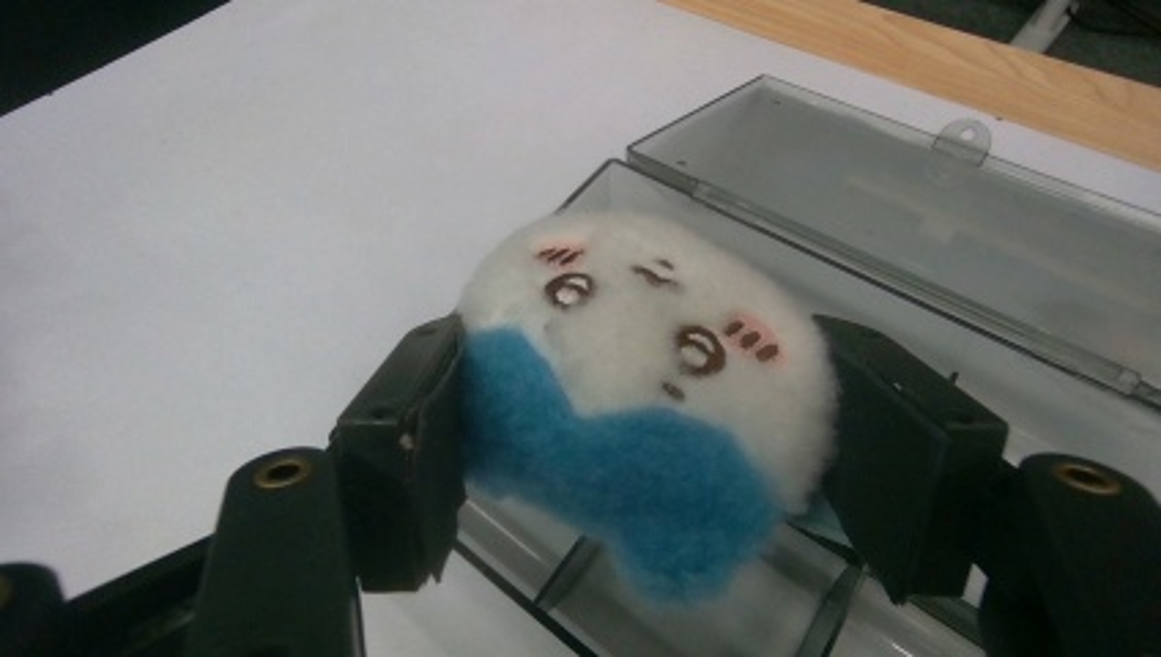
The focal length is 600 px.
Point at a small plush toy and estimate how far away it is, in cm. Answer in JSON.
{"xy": [650, 379], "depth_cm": 6.9}
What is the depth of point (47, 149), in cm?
28.9
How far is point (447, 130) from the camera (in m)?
0.281
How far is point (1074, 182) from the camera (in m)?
0.241
